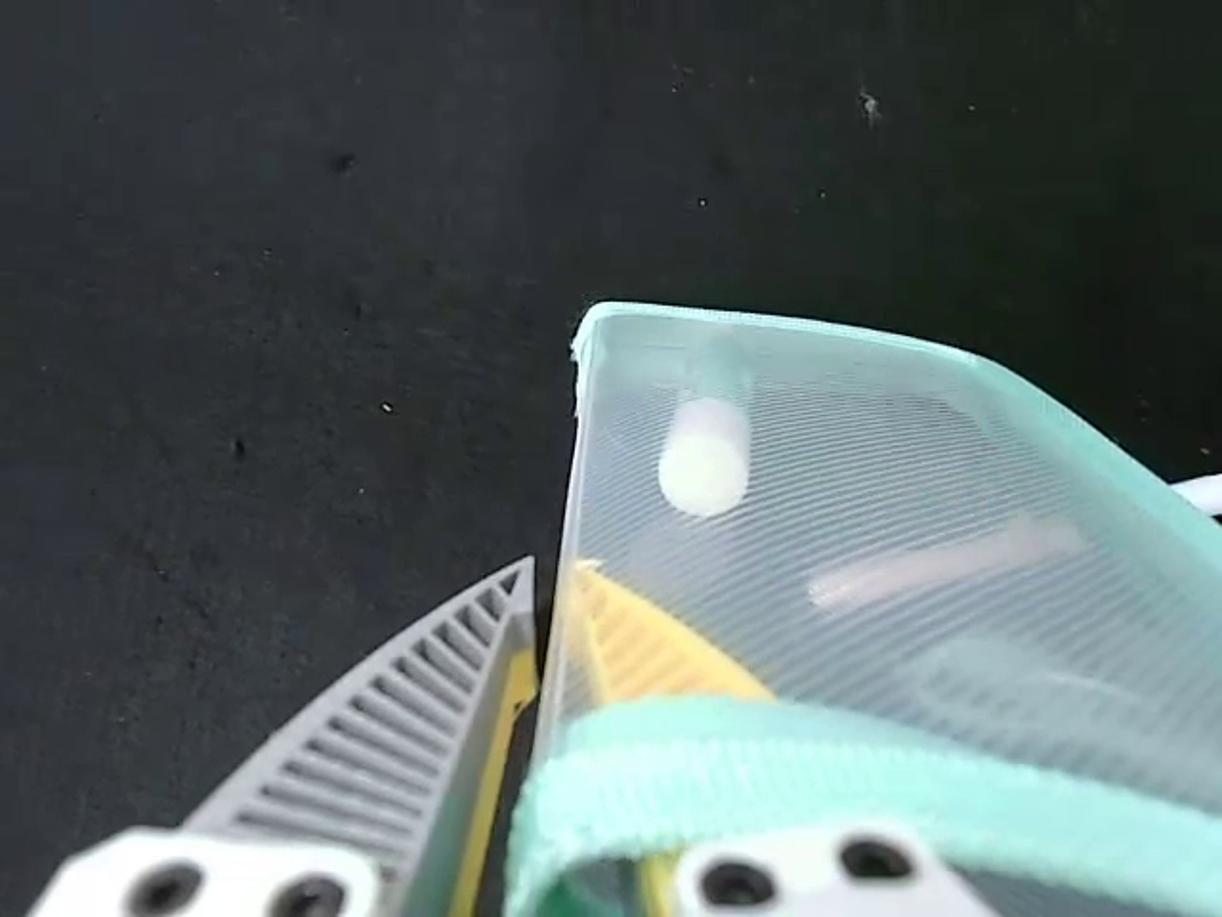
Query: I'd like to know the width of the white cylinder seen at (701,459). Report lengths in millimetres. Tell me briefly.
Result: Roughly 22 millimetres.
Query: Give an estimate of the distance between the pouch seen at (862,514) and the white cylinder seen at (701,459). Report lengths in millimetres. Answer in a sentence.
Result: I get 39 millimetres.
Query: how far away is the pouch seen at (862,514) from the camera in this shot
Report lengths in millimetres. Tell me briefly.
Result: About 201 millimetres.
